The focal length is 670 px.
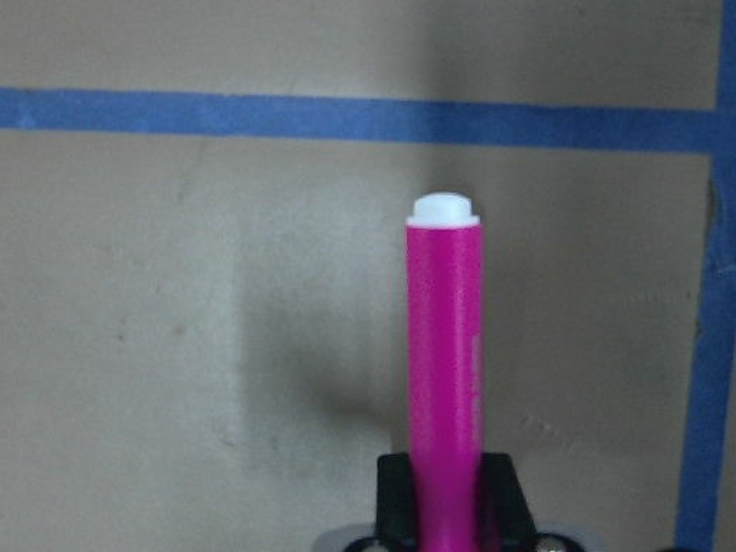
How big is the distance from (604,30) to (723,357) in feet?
0.278

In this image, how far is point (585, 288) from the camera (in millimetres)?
162

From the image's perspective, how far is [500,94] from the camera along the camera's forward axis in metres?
0.156

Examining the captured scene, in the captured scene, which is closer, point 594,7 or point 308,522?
point 594,7

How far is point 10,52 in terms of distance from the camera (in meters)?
0.162

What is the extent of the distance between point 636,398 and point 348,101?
103 millimetres

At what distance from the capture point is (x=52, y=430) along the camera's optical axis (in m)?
0.176

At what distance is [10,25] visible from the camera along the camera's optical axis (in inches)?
6.33

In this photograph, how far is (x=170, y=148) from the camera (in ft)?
0.534

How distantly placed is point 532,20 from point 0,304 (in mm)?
148

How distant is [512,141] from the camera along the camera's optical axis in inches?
6.21

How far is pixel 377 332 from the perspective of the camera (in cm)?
16.7

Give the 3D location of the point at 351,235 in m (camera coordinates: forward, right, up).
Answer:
(0.164, -0.004, 0.010)

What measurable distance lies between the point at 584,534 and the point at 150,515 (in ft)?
0.361

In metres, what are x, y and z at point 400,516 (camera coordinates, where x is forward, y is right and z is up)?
(0.132, 0.006, -0.047)

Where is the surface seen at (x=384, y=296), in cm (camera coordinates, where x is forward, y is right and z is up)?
(16.6, 0.4, -0.5)

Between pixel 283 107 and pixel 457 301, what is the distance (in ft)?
0.212

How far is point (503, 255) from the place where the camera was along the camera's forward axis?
16.2 centimetres

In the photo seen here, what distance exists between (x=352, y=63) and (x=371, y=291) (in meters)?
0.055
